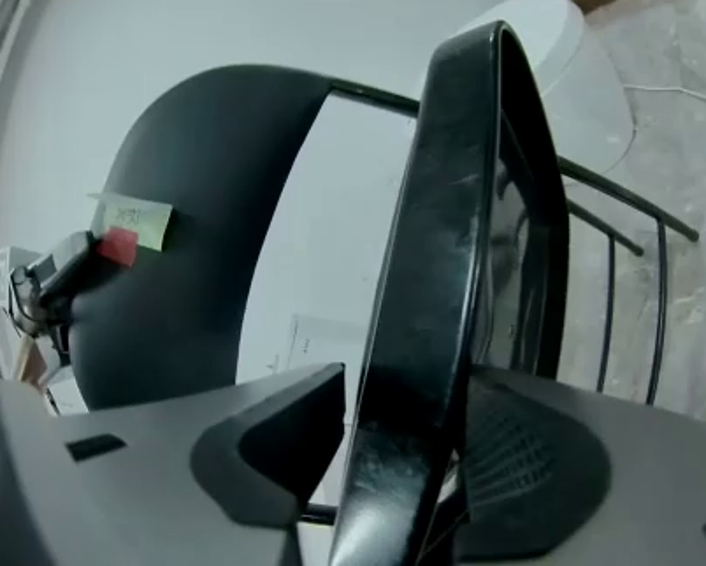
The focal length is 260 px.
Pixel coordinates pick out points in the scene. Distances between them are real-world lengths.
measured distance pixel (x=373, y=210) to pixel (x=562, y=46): 873mm
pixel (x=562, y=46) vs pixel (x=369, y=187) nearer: pixel (x=562, y=46)
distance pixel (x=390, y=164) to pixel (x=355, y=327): 674mm
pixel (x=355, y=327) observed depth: 945mm
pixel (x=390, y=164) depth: 1031mm
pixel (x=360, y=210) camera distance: 1080mm
